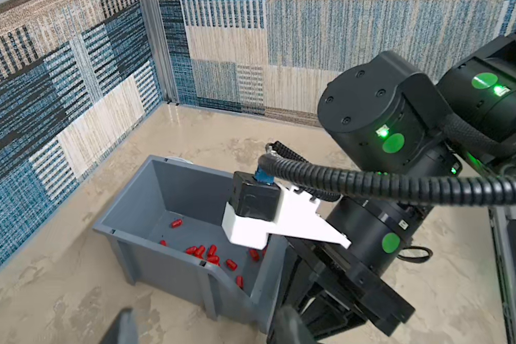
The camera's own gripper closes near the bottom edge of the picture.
- gap fingertips the grey bin seen at 159,277: 42.1 cm
